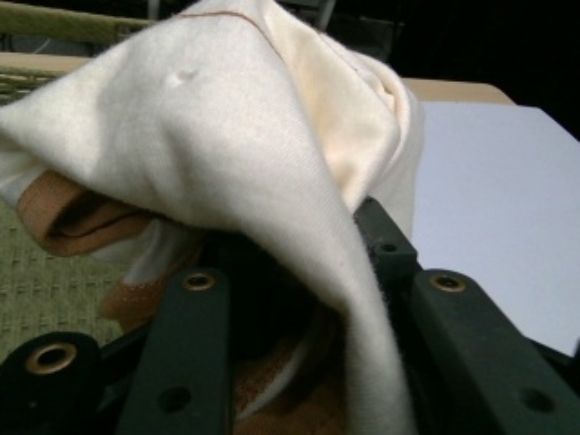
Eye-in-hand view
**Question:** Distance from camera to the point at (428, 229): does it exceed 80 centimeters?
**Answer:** no

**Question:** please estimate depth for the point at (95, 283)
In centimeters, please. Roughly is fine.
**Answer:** Along the camera's viewing axis, the point at (95, 283) is 26 centimeters out.

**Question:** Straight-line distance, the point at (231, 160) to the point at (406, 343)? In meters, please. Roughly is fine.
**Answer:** distance from the point at (231, 160) to the point at (406, 343) is roughly 0.05 meters

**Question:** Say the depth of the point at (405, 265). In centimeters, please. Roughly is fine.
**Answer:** The range from the camera to the point at (405, 265) is 9 centimeters.

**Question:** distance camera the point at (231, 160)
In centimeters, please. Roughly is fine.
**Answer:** The point at (231, 160) has a depth from the camera of 7 centimeters.

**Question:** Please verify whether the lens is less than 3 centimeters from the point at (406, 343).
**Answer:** no

